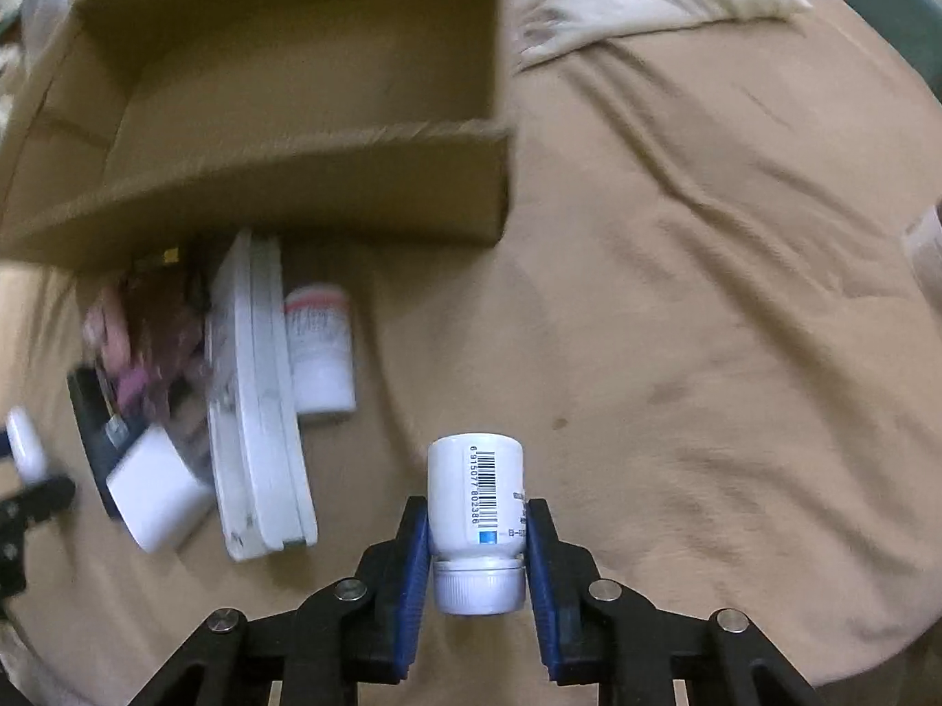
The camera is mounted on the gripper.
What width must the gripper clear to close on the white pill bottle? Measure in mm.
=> 26 mm.
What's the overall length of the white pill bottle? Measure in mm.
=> 50 mm.
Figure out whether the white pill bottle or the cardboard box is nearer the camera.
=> The white pill bottle.
